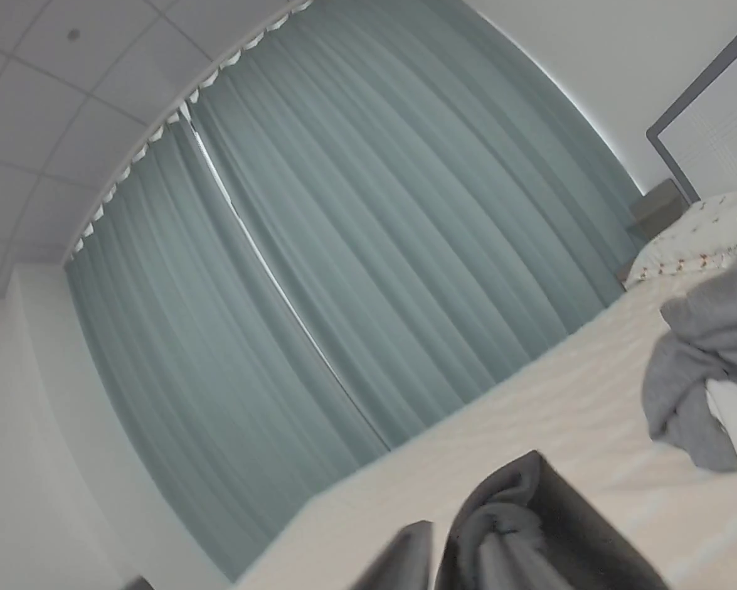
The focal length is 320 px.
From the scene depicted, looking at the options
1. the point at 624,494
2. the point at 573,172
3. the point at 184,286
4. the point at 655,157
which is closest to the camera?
the point at 624,494

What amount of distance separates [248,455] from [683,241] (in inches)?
83.77

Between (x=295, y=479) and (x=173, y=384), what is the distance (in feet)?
3.132

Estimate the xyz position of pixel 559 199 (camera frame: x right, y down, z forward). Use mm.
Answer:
(838, -465, 1308)

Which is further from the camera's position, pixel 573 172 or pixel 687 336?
pixel 573 172

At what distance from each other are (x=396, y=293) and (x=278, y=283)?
60.5 centimetres

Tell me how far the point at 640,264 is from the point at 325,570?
1.243m

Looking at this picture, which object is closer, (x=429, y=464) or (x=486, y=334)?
(x=429, y=464)

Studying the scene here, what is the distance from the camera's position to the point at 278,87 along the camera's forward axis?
70.29 inches

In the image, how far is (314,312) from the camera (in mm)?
1588

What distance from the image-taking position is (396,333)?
4.793ft

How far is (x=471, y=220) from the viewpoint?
4.600 ft

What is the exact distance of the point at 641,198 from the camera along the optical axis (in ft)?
3.823

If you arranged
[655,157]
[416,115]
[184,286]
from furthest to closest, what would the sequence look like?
[184,286]
[416,115]
[655,157]

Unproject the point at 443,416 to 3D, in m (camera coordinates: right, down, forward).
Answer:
(0.328, 0.544, 1.365)

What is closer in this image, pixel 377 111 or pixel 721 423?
pixel 721 423

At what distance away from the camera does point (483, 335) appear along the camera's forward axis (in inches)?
52.89

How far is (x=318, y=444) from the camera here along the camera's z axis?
5.052 ft

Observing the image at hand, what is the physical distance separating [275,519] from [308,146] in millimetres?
2025

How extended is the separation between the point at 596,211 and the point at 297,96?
166.7 centimetres

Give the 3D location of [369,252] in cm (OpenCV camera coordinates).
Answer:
(0.0, -19.5, 152.8)

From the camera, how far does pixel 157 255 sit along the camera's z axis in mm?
1953

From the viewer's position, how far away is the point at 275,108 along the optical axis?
5.806 feet
